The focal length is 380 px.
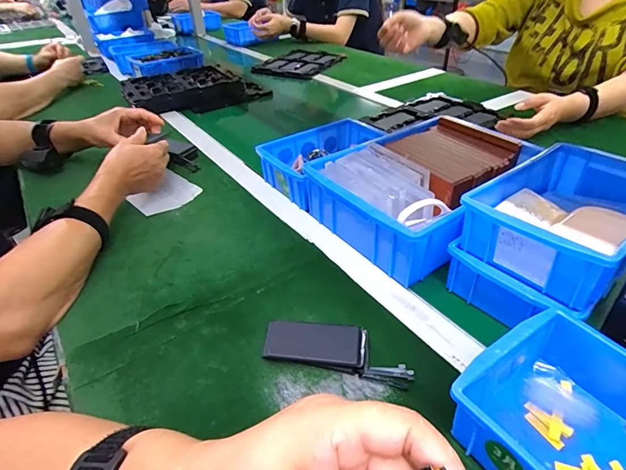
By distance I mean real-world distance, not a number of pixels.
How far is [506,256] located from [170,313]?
346mm

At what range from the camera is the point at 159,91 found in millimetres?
976

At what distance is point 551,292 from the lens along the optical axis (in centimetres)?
33.1

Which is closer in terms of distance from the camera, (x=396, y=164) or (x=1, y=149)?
(x=396, y=164)

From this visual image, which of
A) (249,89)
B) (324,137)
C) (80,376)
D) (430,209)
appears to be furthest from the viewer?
(249,89)

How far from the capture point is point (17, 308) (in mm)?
374

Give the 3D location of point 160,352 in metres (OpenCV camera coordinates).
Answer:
(-0.150, 0.116, 0.379)

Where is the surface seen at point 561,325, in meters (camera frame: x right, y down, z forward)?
(0.207, 0.075, 0.319)

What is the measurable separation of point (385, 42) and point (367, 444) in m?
0.840

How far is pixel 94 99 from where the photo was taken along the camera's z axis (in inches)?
44.07

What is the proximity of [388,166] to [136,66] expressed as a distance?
3.252 ft

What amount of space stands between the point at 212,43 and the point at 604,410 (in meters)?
2.024

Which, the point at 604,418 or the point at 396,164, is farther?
the point at 396,164

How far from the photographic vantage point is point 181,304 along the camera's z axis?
0.424 m

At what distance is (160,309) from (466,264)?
12.93 inches

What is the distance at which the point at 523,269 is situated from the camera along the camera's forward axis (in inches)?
13.69

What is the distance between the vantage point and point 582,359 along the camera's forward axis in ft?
1.046

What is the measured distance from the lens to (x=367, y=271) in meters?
0.452

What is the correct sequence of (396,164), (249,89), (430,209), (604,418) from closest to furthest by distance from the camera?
(604,418)
(430,209)
(396,164)
(249,89)

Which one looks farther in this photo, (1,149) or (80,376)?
(1,149)

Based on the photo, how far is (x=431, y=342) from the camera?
1.240ft

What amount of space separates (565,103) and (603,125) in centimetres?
17.0

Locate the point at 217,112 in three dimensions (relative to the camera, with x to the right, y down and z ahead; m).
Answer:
(-0.243, -0.311, 0.975)
